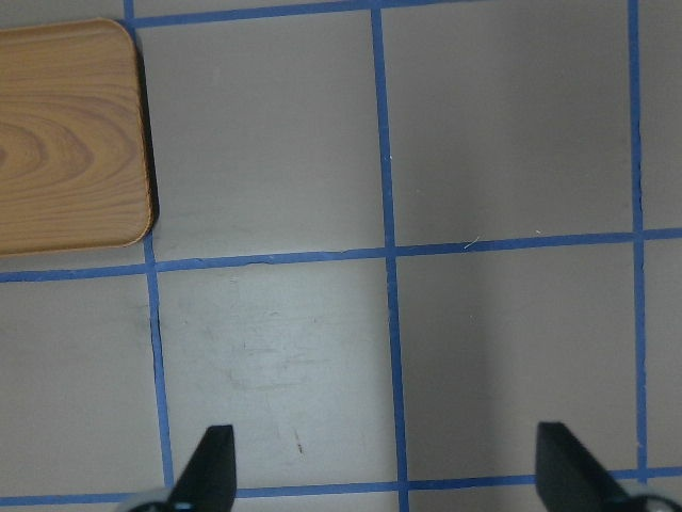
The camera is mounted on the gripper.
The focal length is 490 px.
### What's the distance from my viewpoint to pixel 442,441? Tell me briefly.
19.7 in.

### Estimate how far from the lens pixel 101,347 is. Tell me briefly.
That's 19.9 in.

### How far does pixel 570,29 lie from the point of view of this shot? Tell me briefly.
Pixel 570,29 sits about 18.5 in away.

